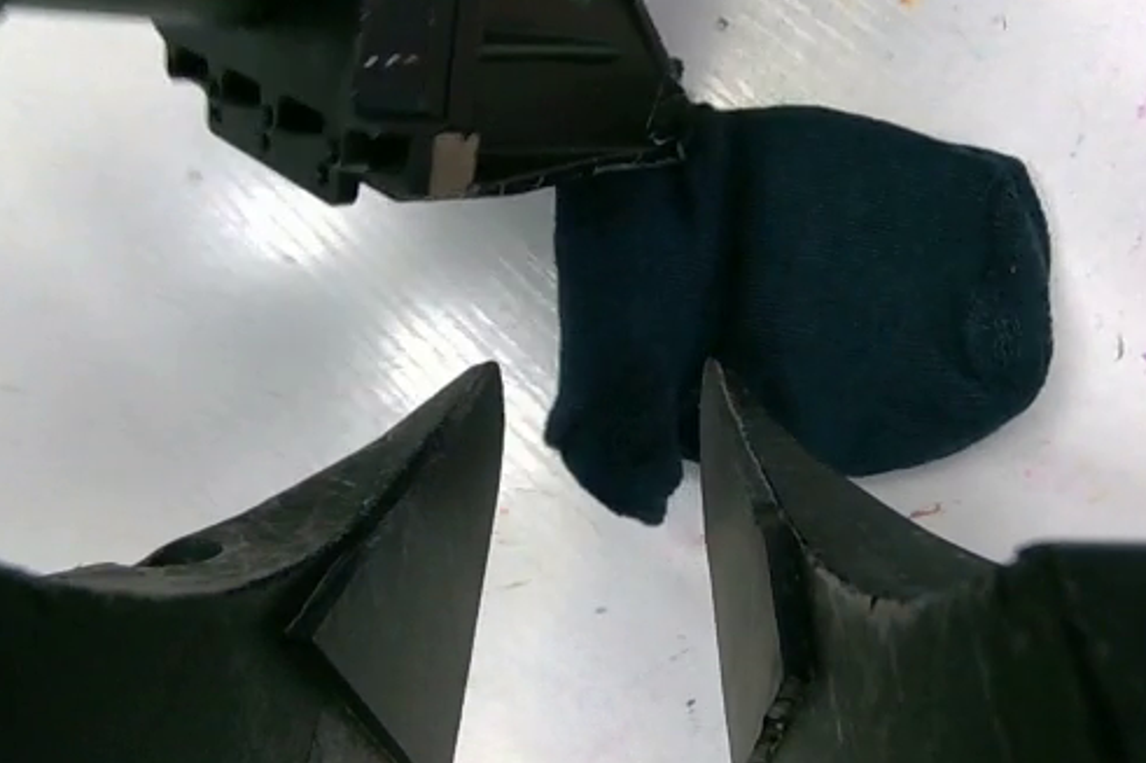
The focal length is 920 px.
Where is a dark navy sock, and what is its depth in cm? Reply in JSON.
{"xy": [857, 260], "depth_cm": 20.1}
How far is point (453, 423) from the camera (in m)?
0.115
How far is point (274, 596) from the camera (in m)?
0.061
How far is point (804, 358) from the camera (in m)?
0.203
